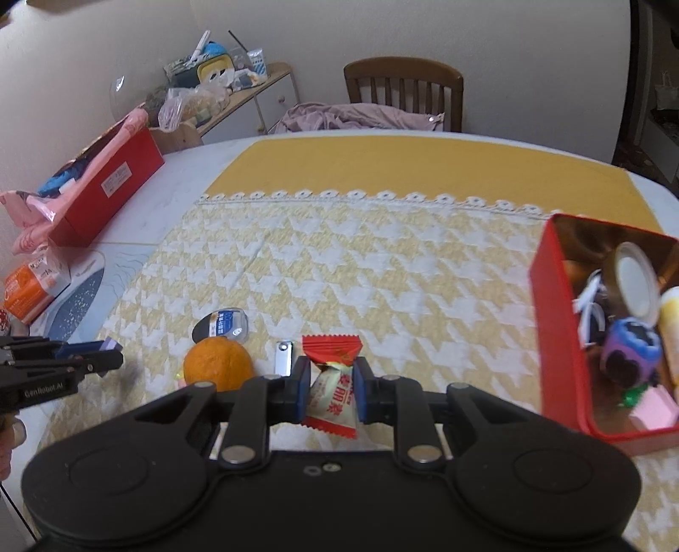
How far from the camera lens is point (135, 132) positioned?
1.619 feet

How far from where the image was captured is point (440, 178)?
361 millimetres

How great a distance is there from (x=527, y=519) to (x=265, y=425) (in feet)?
0.195

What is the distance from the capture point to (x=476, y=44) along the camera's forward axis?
72.2 cm

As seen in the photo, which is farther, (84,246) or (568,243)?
(84,246)

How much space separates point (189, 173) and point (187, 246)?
24.5 cm

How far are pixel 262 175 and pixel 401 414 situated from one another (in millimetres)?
444

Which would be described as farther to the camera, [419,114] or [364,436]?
[419,114]

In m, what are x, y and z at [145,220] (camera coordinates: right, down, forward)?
(-0.321, -0.119, 0.461)

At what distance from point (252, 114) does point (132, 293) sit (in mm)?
703

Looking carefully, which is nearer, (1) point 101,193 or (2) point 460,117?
(1) point 101,193

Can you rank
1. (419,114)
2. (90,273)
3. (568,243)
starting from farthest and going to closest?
(419,114), (90,273), (568,243)

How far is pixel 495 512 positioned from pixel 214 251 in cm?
36.6

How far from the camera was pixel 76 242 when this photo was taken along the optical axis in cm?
47.0

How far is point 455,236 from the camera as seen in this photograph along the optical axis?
11.65 inches

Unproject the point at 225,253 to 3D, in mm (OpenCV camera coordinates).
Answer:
(-124, -42, 346)

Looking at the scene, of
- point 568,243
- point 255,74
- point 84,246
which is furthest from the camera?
point 255,74

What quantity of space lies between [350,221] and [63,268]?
495 mm

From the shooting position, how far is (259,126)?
2.810 ft

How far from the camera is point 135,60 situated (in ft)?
2.064

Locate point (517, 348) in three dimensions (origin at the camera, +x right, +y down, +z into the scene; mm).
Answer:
(141, 45, 212)

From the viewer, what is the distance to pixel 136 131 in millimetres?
496

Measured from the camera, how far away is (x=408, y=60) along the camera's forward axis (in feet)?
2.576
